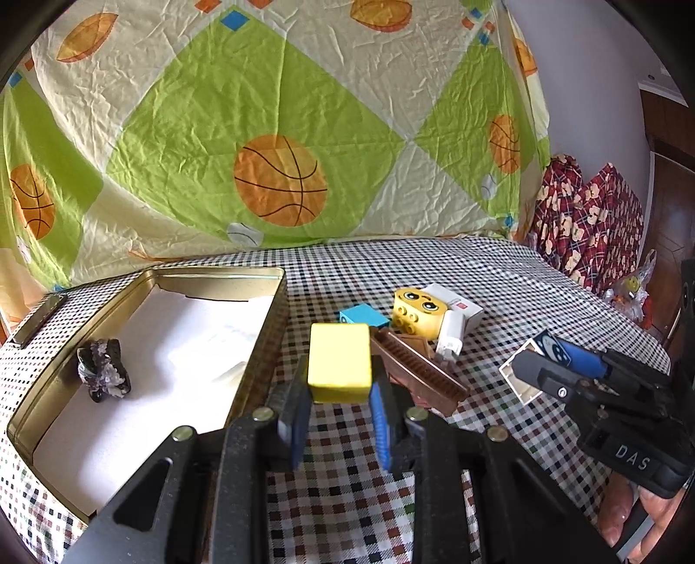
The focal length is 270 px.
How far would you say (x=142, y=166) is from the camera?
11.70 inches

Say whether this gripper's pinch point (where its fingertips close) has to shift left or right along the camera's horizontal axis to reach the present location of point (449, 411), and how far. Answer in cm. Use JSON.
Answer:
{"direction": "right", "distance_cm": 7.4}

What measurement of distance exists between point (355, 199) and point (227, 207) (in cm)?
22.3

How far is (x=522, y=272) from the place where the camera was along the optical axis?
44.5 cm

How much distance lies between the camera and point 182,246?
41.3 centimetres

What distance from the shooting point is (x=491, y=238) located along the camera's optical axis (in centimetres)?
56.1

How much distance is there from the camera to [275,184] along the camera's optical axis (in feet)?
1.291

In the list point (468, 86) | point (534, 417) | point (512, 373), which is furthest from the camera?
point (468, 86)

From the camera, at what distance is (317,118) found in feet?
1.185

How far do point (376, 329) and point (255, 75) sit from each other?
0.412 meters

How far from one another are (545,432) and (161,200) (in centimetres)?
57.4

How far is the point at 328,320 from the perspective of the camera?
29.2 centimetres

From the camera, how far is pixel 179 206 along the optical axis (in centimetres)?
36.3

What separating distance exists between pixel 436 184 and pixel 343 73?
0.289m

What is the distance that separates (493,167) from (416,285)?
42.5cm

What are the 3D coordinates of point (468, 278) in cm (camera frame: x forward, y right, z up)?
(40.2, 21.2, 3.0)

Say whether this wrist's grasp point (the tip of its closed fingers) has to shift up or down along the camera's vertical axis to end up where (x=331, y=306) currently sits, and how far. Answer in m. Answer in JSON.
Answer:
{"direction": "up", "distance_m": 0.022}

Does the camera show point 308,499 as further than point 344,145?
No

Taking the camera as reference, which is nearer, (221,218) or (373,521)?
(373,521)

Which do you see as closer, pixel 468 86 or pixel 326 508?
pixel 326 508

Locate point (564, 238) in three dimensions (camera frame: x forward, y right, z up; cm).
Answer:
(60.1, 71.2, 18.5)

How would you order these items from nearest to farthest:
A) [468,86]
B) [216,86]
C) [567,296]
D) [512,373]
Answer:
[512,373]
[216,86]
[567,296]
[468,86]

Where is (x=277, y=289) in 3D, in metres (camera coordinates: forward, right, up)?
(0.244, -0.058, 0.007)

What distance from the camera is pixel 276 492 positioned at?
127 millimetres

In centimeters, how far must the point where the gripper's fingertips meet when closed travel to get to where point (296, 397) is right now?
4.5

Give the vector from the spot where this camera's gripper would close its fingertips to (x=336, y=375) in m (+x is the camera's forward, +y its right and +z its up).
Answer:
(-0.031, -0.001, 0.004)

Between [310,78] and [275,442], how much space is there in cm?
47.1
